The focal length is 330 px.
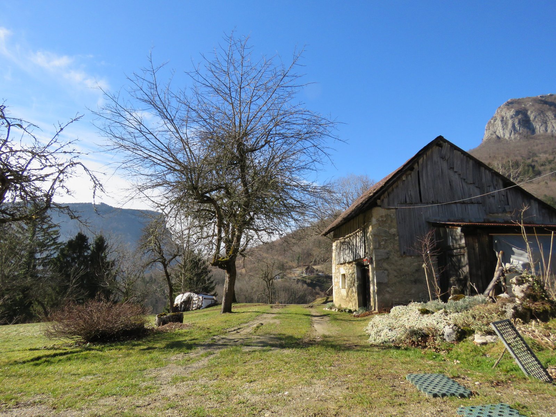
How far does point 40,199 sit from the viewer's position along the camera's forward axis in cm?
690

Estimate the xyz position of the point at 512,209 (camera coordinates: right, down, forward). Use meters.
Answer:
(10.48, 0.05, 14.93)

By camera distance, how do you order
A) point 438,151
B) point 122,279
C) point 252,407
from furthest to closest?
point 122,279, point 438,151, point 252,407

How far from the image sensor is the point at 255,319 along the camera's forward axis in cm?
1361

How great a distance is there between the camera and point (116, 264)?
122 ft

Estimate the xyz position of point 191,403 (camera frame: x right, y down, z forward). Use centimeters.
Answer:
(-115, 262, 448)

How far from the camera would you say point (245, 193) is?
11.8 meters

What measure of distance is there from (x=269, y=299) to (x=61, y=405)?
28289 mm

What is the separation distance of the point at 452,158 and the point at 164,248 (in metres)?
17.1

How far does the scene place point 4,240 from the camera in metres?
13.9

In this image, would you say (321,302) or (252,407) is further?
(321,302)

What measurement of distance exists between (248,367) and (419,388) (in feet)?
10.1

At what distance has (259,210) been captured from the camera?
1234 centimetres

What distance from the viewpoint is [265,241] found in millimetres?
14586

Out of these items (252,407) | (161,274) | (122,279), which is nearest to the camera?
(252,407)

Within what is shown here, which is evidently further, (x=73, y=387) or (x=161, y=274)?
(x=161, y=274)

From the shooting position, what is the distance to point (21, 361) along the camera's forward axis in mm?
7352

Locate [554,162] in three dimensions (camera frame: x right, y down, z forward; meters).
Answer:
(34.10, -5.64, 41.25)

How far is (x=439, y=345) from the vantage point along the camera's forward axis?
6.98 m

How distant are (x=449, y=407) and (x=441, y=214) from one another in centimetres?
1197

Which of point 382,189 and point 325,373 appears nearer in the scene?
point 325,373

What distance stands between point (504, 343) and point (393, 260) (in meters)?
9.38

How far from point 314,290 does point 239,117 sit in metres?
37.0
